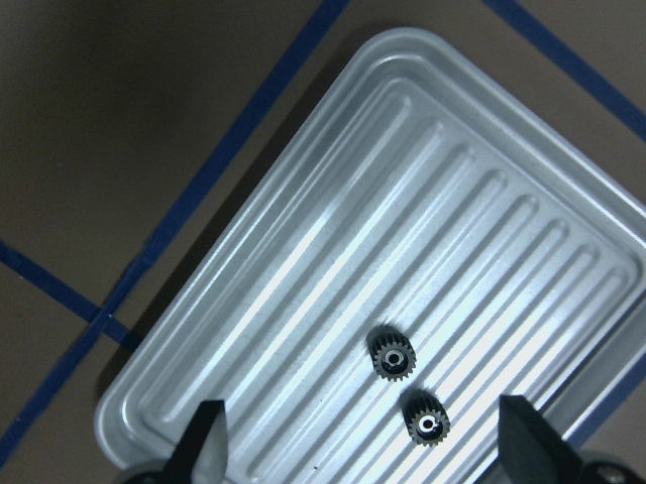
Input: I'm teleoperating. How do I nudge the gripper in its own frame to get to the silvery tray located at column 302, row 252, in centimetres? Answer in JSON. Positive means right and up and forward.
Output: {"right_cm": -2.3, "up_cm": 4.4, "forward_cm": 7.7}
